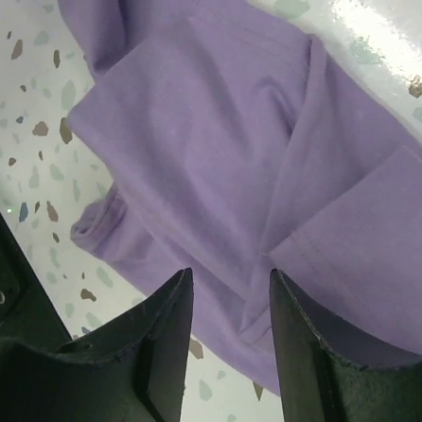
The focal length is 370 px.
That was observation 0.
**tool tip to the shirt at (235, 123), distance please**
The shirt at (235, 123) sits 0.085 m from the gripper's fingertips.

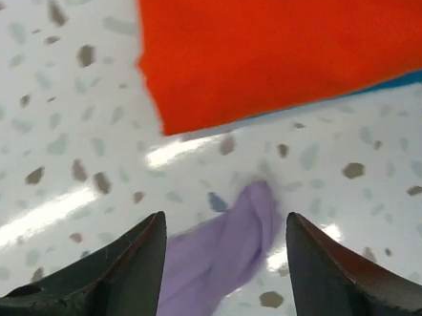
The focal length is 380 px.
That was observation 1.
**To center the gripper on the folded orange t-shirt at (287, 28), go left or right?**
In the photo, the folded orange t-shirt at (287, 28) is found to the right of the gripper.

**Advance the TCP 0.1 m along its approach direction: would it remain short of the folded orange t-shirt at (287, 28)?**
Yes

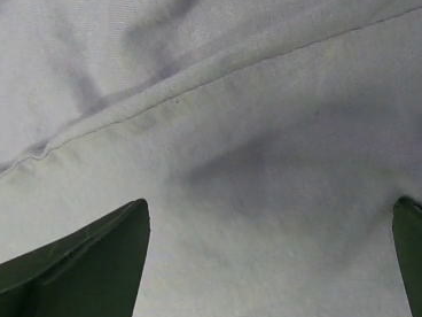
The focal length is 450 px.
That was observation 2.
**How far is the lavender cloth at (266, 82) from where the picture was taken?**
The lavender cloth at (266, 82) lies at roughly 0.146 m from the camera.

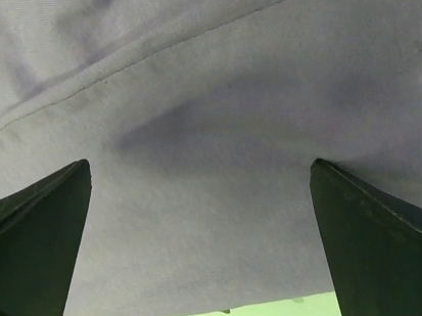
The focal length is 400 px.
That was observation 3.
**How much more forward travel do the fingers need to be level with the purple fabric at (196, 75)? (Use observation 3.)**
Measured along the approach axis, the fingertips are short of the purple fabric at (196, 75) by 0.028 m.

